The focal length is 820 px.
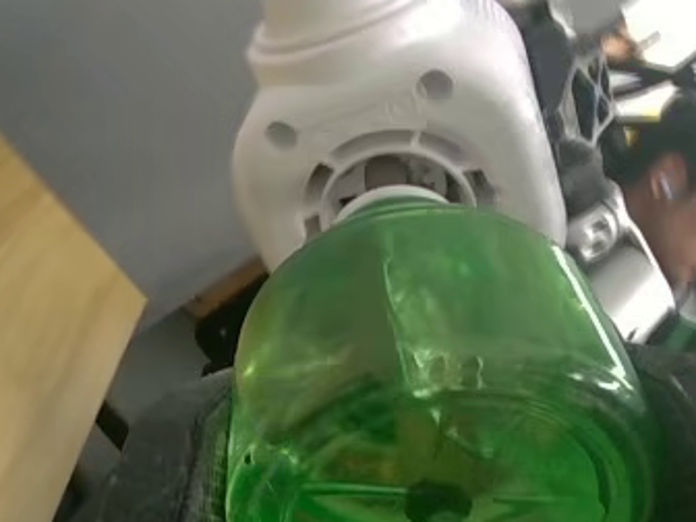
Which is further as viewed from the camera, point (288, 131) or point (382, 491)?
point (288, 131)

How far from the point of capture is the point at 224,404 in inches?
3.34

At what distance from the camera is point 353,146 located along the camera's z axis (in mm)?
136

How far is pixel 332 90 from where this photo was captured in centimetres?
13.2

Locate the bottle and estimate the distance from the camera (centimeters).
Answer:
[436,433], 7.3 centimeters

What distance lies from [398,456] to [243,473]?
0.56 inches

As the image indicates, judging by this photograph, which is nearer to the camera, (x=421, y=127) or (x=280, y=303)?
(x=280, y=303)

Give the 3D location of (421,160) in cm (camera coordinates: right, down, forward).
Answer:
(1.2, -1.7, 13.7)

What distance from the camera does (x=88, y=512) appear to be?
70 millimetres

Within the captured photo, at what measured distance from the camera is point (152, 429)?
8.1 cm

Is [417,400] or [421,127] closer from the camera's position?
[417,400]

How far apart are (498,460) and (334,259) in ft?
0.10

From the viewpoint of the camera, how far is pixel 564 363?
7.2 cm

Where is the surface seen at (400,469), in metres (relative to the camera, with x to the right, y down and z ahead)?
(0.005, 0.019, 0.075)

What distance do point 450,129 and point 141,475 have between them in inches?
3.21

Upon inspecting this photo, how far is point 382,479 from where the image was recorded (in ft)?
0.25

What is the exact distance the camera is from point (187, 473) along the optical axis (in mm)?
72
